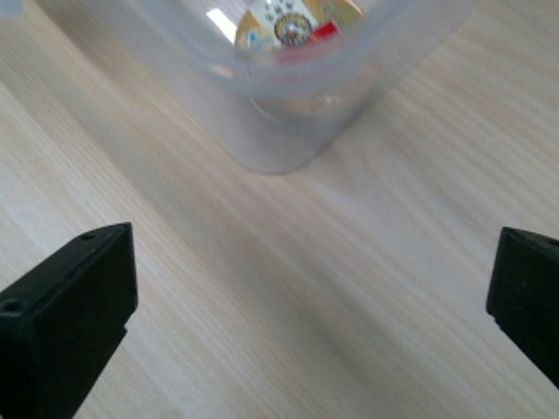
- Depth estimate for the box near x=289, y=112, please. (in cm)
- Roughly 20.3cm.
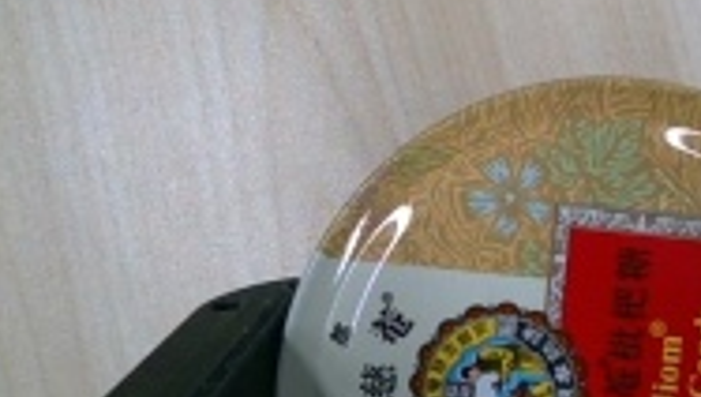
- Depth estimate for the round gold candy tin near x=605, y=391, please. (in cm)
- Roughly 7.5cm.
